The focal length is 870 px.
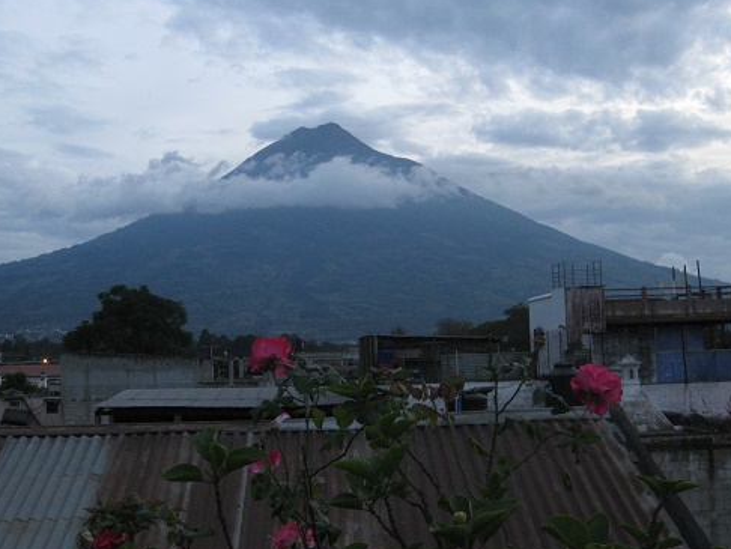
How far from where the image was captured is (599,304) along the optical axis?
2672cm

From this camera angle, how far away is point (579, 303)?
2717cm

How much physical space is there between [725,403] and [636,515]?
54.5 feet

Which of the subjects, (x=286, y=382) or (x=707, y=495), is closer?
(x=286, y=382)

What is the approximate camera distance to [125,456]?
663 cm

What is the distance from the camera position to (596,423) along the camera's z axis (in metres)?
7.17

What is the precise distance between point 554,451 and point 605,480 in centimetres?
41

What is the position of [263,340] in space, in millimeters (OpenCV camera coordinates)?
(-295, 192, 2513)

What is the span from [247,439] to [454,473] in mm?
1610

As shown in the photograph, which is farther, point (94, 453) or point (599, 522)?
point (94, 453)

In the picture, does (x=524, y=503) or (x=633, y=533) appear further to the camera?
(x=524, y=503)

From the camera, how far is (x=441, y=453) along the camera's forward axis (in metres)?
6.76

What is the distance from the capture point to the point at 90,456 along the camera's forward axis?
6.63 meters

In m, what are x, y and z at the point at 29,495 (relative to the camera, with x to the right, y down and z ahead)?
(-2.44, 1.61, 6.23)

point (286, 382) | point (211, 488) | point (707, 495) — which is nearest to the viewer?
point (286, 382)

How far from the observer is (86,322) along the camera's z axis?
1964 inches

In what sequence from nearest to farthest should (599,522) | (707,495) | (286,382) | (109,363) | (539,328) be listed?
(599,522) → (286,382) → (707,495) → (109,363) → (539,328)

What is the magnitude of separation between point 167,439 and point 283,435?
3.07 ft

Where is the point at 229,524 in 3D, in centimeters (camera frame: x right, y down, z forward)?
(-95, 173, 603)

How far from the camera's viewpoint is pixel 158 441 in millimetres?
6822

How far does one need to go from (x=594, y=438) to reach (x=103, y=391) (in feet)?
78.4

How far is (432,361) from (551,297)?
6.84 m

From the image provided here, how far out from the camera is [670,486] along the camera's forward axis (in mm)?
2211
